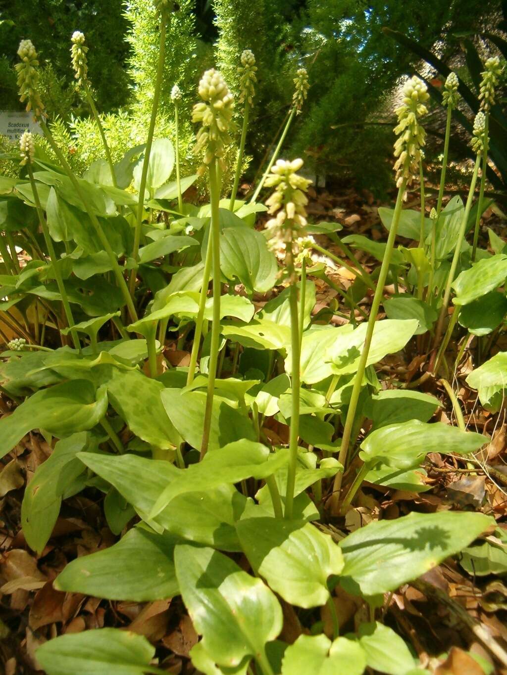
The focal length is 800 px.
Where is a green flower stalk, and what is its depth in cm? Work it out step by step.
Pixel: (405, 177)
Opposite edges: (334, 505), (419, 79)
Size in the image = √((419 − 334)² + (505 − 79)²) = 434 px
True size ≈ 28.0 cm
Distance = focal length × true size / size in the image = 800 × 28.0 / 434 = 51.6 cm
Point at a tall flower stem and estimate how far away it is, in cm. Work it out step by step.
Pixel: (366, 340)
Opposite edges: (334, 505), (404, 178)
Size in the image = √((404 − 334)² + (505 − 178)²) = 334 px
True size ≈ 23.3 cm
Distance = focal length × true size / size in the image = 800 × 23.3 / 334 = 55.8 cm
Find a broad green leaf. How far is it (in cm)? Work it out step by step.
Pixel: (404, 549)
Opposite edges: (340, 576), (489, 516)
Size in the image = √((489 − 340)² + (576 − 516)²) = 161 px
True size ≈ 9.8 cm
Distance = focal length × true size / size in the image = 800 × 9.8 / 161 = 48.7 cm
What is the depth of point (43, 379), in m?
0.657
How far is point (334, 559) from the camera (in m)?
0.489
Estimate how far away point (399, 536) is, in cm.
49.9
